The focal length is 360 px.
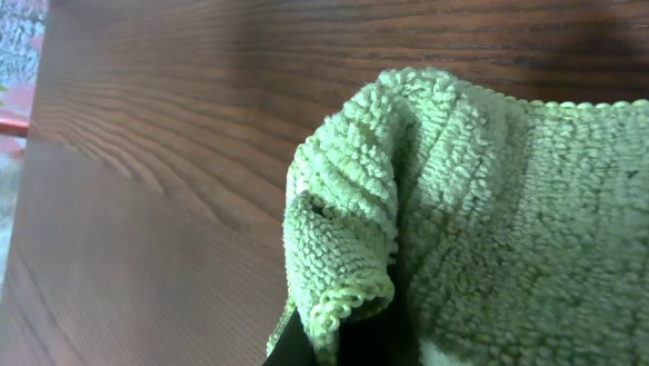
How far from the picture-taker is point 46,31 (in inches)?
22.90

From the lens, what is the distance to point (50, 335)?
0.410 metres

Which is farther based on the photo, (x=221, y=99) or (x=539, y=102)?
(x=221, y=99)

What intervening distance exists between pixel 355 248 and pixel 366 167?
2.4 centimetres

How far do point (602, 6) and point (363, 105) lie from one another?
2.92 inches

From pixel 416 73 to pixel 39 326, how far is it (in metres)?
0.550

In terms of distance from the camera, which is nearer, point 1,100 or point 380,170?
point 380,170

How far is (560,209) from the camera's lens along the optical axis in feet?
0.306

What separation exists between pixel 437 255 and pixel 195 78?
0.707 ft

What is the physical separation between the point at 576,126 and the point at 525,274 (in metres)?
0.044

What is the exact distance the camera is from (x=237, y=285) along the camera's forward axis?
19.7 centimetres

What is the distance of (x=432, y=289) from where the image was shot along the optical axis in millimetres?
92

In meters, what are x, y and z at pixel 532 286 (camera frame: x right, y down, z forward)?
(0.052, 0.026, 0.089)

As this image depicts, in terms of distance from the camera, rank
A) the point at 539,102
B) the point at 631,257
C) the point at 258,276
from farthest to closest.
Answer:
1. the point at 258,276
2. the point at 539,102
3. the point at 631,257

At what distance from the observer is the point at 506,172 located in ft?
0.323

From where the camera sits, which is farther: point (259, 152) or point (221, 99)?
point (221, 99)

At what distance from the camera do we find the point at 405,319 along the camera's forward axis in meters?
0.093

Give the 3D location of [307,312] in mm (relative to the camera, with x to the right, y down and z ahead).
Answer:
(-3, 26, 72)

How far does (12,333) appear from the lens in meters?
0.526

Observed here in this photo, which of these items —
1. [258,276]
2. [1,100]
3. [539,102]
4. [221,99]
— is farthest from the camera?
[1,100]

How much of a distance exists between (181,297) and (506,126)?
21.4 centimetres

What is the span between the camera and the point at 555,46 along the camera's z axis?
4.31 inches

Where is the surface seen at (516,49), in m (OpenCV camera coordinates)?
(0.063, -0.044, 0.117)
